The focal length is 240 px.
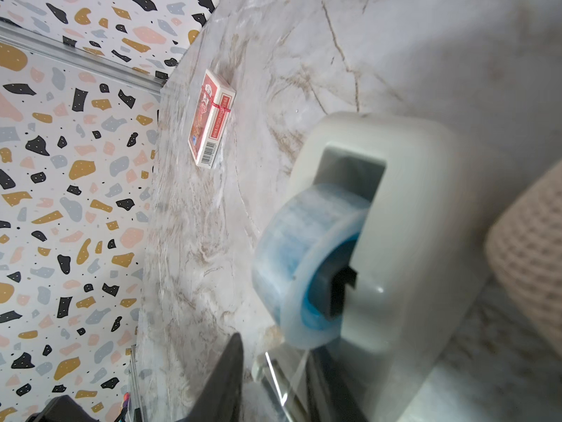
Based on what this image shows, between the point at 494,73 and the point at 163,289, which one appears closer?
the point at 494,73

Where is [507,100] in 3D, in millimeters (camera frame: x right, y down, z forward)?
(74, -34, 79)

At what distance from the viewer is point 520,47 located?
0.078 meters

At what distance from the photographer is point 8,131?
515mm

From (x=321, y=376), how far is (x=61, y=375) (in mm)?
895

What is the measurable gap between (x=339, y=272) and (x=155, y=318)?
525 millimetres

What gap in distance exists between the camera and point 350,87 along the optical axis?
0.131m

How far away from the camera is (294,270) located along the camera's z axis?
63mm

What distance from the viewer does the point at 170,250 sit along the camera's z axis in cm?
41.8

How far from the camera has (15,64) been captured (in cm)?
50.7

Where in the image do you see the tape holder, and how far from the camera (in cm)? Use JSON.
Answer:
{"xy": [410, 204], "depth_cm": 5.4}

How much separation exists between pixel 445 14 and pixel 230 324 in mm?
239

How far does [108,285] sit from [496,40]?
846 mm

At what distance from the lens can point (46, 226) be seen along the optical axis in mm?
570

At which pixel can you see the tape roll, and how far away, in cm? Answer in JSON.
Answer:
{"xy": [306, 262], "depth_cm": 6.1}

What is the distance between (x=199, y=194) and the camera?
0.315 metres

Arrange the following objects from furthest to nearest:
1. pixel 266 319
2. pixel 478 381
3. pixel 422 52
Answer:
pixel 266 319 → pixel 422 52 → pixel 478 381

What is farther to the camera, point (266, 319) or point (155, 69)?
point (155, 69)

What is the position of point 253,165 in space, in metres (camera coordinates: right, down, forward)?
(-0.025, -0.038, 0.208)
